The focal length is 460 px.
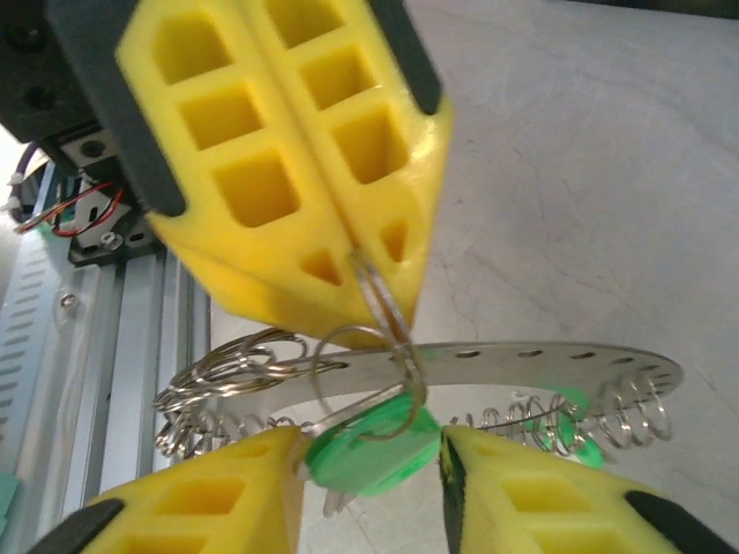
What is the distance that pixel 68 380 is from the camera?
274mm

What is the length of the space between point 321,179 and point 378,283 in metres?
0.018

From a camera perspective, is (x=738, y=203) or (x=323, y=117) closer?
(x=323, y=117)

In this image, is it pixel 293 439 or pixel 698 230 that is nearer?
pixel 293 439

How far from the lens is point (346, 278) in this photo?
6.9 cm

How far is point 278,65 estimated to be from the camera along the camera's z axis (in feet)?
0.227

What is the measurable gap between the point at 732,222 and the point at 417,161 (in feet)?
0.954

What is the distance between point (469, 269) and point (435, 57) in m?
0.229

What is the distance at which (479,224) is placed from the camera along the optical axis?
0.295 metres

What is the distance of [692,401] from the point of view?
21.9 cm

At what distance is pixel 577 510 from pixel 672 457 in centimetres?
18.9

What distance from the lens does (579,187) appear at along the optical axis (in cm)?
30.0

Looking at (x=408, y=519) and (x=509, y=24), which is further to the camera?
(x=509, y=24)

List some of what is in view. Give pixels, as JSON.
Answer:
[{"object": "small wire ring", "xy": [387, 306]}, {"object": "key", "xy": [371, 462]}, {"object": "keyring", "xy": [519, 364]}]

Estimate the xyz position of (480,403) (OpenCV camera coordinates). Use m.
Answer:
(0.060, 0.064, 0.233)

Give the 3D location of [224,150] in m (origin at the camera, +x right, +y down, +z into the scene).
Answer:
(-0.020, -0.019, 0.066)

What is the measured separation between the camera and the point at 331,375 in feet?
0.320

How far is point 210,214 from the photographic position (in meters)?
0.065
